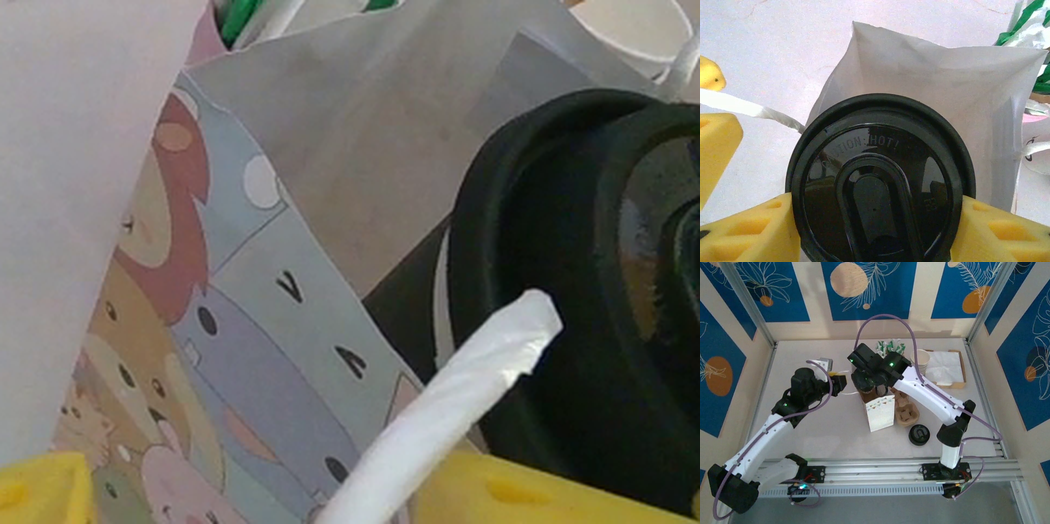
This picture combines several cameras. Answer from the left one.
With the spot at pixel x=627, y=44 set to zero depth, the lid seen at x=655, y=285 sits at -267mm.
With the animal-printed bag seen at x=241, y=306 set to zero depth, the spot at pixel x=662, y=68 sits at 234mm.
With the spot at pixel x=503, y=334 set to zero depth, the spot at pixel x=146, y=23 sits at 464mm.
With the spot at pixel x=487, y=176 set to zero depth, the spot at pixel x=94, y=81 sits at 362mm.
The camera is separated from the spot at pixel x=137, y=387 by 200mm.
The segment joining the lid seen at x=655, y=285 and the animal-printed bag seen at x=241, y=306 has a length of 71mm.
